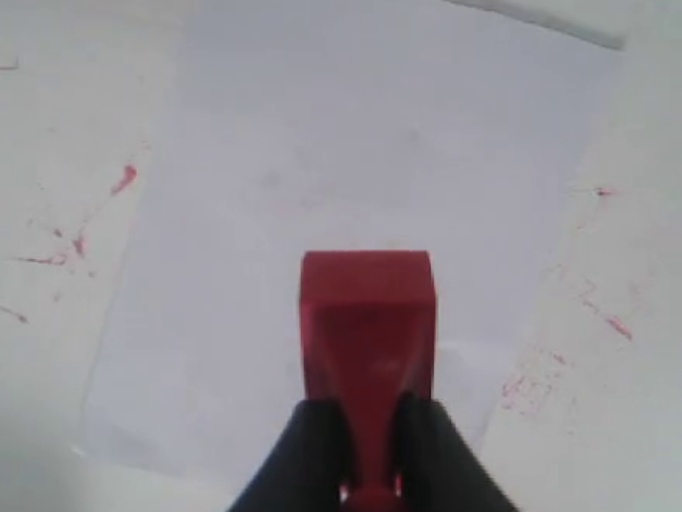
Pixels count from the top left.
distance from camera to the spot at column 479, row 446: 0.213 metres.
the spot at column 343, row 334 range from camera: 0.111 metres.
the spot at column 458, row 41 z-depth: 0.188 metres.
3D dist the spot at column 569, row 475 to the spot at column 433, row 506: 0.145 metres.
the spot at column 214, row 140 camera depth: 0.193 metres.
